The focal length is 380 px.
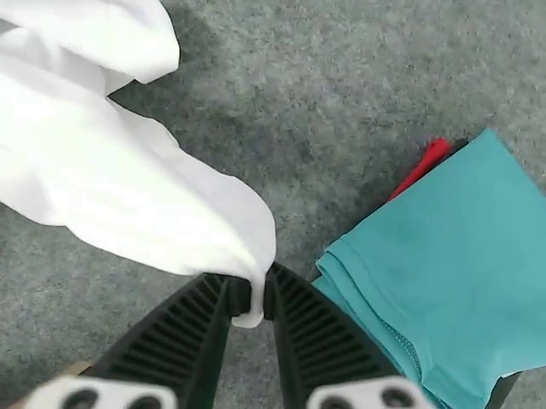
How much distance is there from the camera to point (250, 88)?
0.273 metres

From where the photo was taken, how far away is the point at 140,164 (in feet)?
0.438

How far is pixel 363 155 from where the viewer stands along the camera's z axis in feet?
0.964

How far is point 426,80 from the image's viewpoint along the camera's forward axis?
300 mm

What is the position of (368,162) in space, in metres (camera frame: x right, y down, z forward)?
(0.067, -0.033, 0.295)

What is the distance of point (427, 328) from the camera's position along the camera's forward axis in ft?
0.811

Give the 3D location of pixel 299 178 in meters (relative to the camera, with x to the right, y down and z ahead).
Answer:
(0.013, -0.020, 0.285)

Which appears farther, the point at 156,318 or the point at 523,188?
the point at 523,188

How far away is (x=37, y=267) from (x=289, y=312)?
22.2 cm

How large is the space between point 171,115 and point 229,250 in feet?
0.539

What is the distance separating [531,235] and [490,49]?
15.2cm

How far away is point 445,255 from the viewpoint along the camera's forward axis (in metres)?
0.256

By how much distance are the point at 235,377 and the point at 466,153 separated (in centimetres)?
23.1

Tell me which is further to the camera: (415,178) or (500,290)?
(415,178)

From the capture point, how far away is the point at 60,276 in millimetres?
258

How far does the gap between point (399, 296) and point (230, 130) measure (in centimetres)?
16.0

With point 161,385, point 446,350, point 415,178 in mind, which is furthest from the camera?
point 415,178

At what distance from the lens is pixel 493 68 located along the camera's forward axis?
31.1cm

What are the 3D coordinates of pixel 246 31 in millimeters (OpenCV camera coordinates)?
(-25, -121, 270)

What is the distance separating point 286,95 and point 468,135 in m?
0.153

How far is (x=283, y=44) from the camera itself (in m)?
0.276

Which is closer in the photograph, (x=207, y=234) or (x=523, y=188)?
(x=207, y=234)

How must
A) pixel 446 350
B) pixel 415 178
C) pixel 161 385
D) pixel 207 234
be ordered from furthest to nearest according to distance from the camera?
1. pixel 415 178
2. pixel 446 350
3. pixel 207 234
4. pixel 161 385
